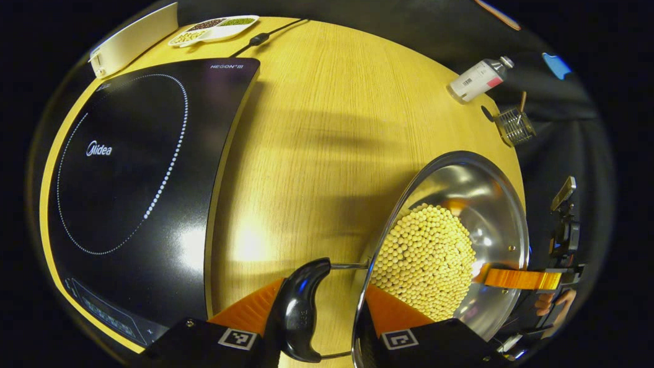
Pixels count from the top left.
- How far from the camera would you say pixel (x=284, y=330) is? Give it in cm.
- 7.6 cm.
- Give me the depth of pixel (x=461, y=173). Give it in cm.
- 17.0 cm.
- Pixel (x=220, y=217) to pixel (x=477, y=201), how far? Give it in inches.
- 11.1 in.
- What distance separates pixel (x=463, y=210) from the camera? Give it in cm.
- 20.0 cm.
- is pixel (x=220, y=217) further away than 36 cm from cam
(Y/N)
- N.
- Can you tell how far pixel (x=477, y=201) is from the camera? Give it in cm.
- 19.2 cm.
